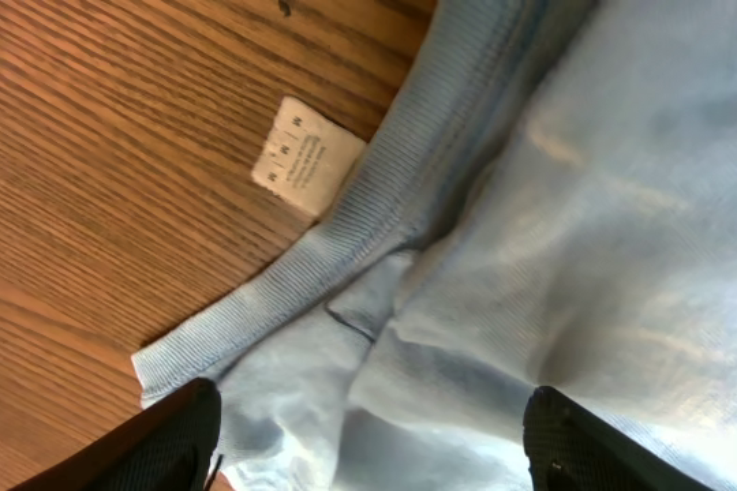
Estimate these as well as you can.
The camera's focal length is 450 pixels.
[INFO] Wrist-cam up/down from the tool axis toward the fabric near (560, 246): Up.
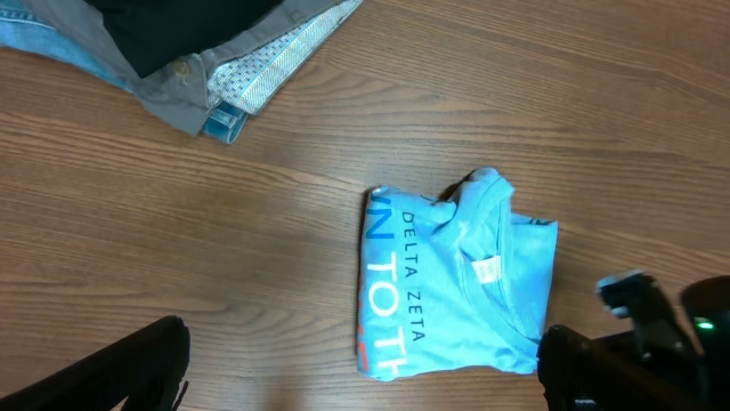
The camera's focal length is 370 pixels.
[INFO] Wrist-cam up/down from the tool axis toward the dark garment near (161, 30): Up.
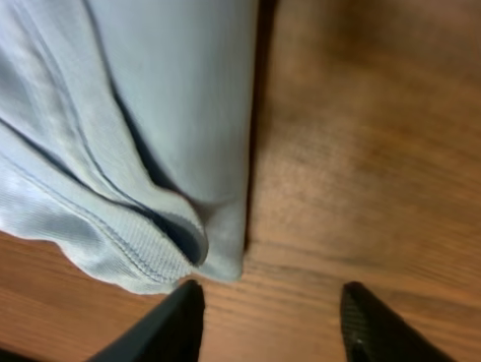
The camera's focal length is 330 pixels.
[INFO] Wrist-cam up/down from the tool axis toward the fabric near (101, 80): Up.
